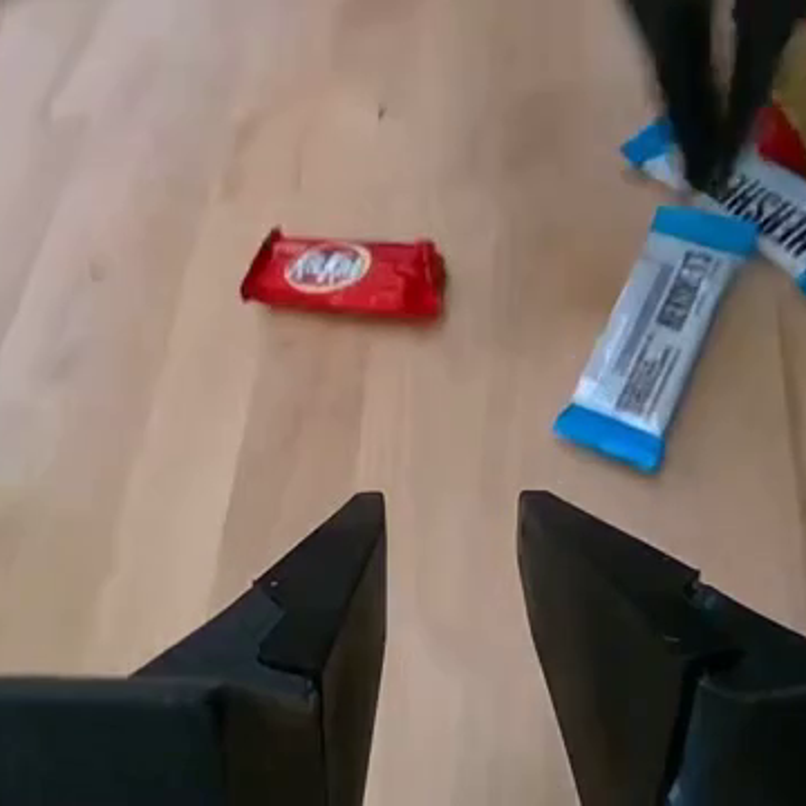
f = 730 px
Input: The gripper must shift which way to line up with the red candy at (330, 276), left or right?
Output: Left, as far as I can tell.
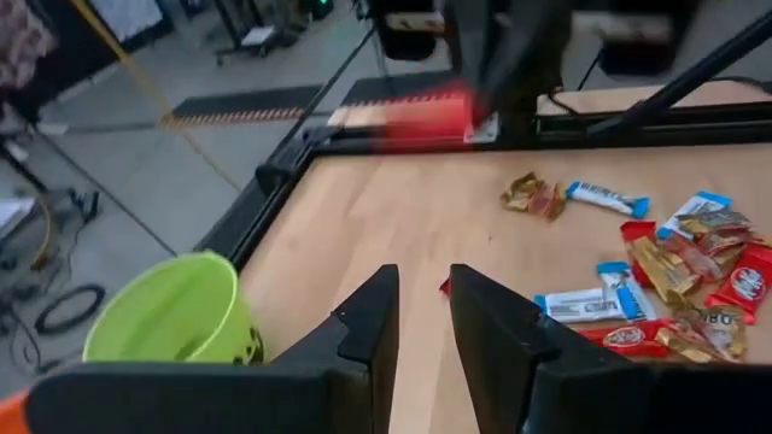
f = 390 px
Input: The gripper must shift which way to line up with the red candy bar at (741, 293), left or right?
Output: Right, as far as I can tell.
